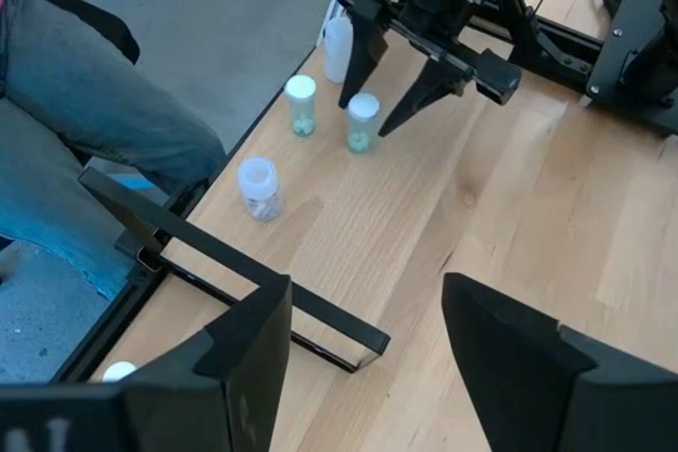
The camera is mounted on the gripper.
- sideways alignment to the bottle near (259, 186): left 74 mm
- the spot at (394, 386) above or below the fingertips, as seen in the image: below
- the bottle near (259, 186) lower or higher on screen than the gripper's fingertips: higher
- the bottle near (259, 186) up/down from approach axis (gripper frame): down 30 mm
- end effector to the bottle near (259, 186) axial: 217 mm
